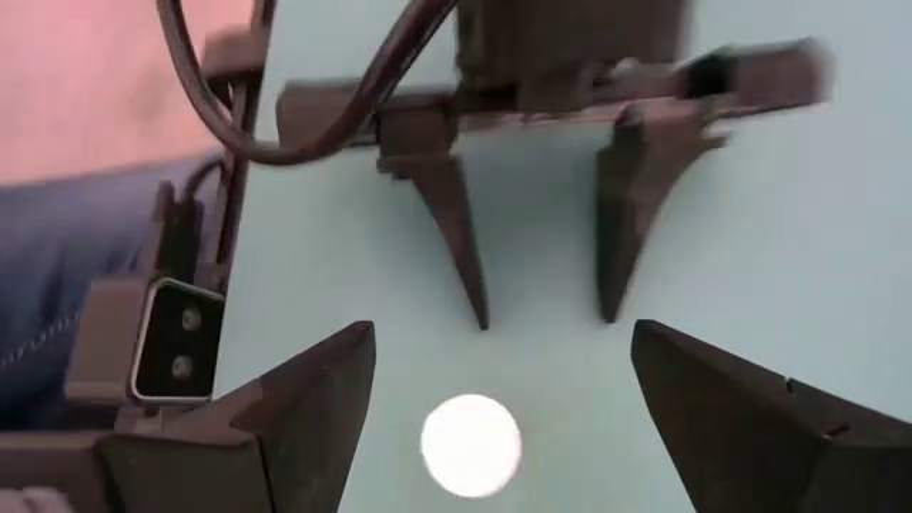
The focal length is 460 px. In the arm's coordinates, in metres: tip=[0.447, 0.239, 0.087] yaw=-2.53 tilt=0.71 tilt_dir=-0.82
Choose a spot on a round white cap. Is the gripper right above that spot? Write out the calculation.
Round white cap: at (470, 442)
Spot straight below the gripper: (507, 372)
Gap right in the image ≈ -0.010 m
Gap up in the image ≈ -0.025 m
Image right, in the arm's axes = (cos(yaw), sin(yaw)) = (cos(-2.53), sin(-2.53)) = (-0.819, -0.574)
Image up, in the arm's axes = (-sin(yaw), cos(yaw)) = (0.574, -0.819)
Move = gap right × image right + gap up × image up = -0.010 × (-0.819, -0.574) + (-0.025) × (0.574, -0.819) = (-0.006, 0.026) m
New position = tip + move = (0.447, 0.239) + (-0.006, 0.026) = (0.441, 0.265) m
Length of the move = √((-0.006)² + 0.026²) = 0.027 m
Lined up (within 0.02 m)? 0.027 ≥ 0.02, so no
